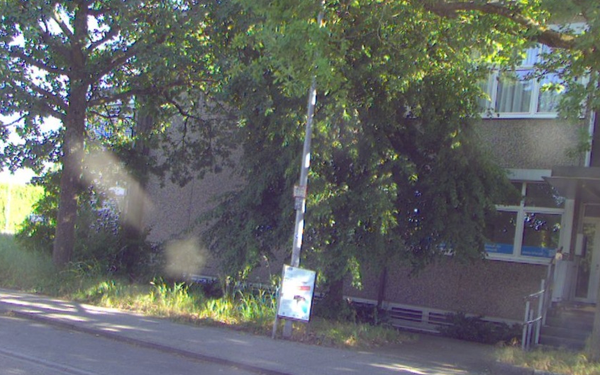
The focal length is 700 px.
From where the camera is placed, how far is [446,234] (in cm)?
1518

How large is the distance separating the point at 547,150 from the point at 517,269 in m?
3.12

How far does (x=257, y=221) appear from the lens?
14648mm

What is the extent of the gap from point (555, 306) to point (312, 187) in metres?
6.99

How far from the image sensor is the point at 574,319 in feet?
52.8

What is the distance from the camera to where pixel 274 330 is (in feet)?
39.1

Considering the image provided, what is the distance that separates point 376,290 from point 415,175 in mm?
7438

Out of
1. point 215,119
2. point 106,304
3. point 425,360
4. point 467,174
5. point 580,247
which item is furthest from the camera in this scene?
point 215,119

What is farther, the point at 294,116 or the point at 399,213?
the point at 399,213

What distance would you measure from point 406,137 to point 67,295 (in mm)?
8662

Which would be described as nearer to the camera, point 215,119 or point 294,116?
point 294,116

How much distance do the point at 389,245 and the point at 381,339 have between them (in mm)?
2033

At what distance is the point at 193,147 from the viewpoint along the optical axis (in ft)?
72.1

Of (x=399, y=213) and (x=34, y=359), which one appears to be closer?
(x=34, y=359)

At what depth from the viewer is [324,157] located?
13.7m

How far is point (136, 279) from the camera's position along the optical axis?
1878cm

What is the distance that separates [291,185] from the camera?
14.4 m

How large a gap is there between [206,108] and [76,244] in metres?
5.14

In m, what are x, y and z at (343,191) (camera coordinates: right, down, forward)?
(0.87, 0.10, 14.40)

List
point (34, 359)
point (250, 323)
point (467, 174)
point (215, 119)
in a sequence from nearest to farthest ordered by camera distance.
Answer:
point (34, 359) → point (250, 323) → point (467, 174) → point (215, 119)

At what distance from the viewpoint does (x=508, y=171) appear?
16.5m

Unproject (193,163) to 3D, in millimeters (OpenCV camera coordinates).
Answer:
(-3775, -801, 24711)

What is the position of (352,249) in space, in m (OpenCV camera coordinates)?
(1.04, 1.19, 13.92)
